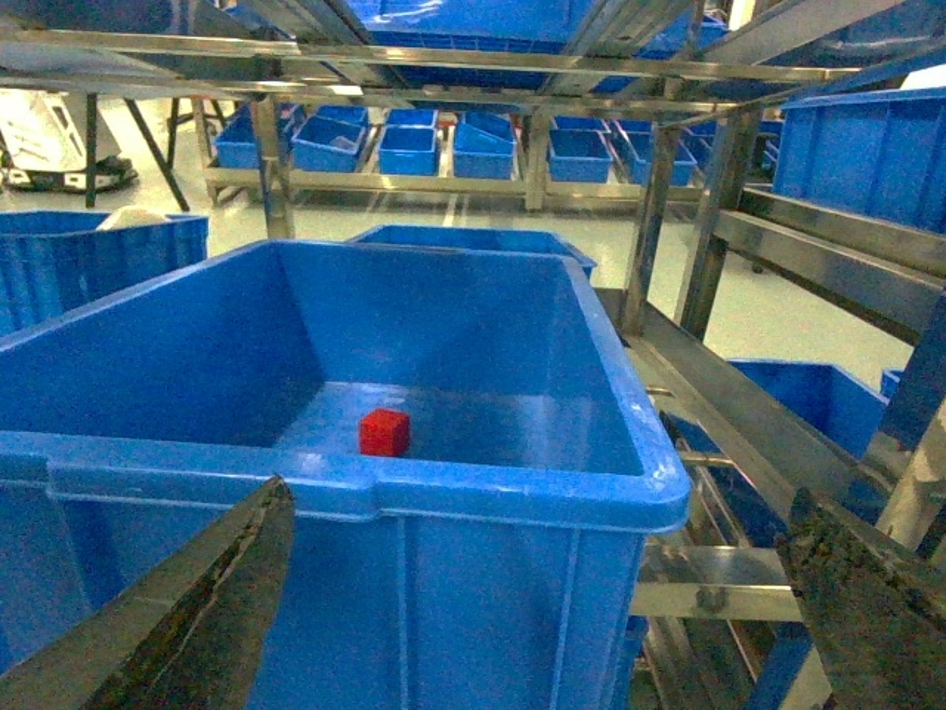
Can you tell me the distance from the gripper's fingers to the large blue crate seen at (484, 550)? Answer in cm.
I estimate 13 cm.
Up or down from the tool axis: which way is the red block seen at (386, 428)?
It's down in the gripper's frame.
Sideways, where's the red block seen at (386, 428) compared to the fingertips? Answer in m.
0.10 m to the left.
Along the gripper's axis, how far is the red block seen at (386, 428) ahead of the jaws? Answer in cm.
Around 36 cm to go.
